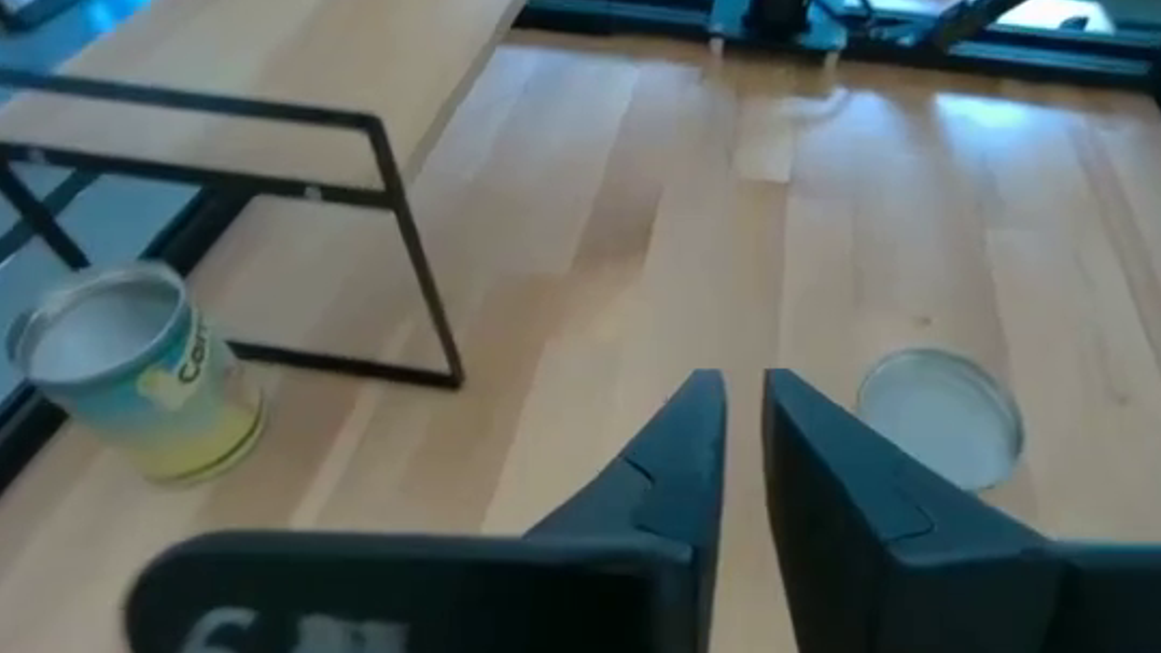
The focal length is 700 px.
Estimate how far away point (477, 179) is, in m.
0.52
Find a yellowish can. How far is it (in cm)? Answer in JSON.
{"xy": [128, 371], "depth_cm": 29.1}
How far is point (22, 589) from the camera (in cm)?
31.7
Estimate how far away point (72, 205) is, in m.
0.39
